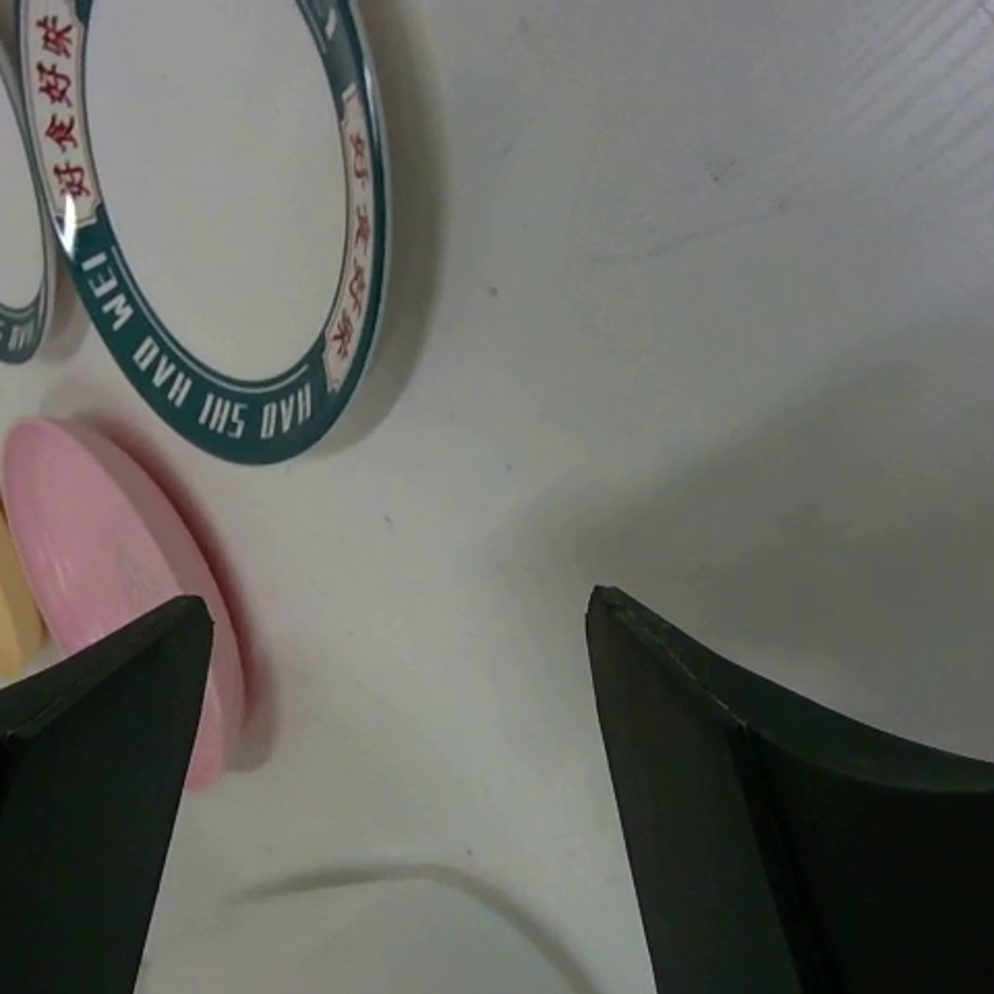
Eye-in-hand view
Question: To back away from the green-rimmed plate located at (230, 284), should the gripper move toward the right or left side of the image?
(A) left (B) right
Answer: (B) right

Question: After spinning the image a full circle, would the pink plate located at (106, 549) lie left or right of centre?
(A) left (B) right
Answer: (A) left

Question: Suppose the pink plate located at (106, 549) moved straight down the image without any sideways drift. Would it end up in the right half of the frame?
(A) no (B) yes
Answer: (A) no

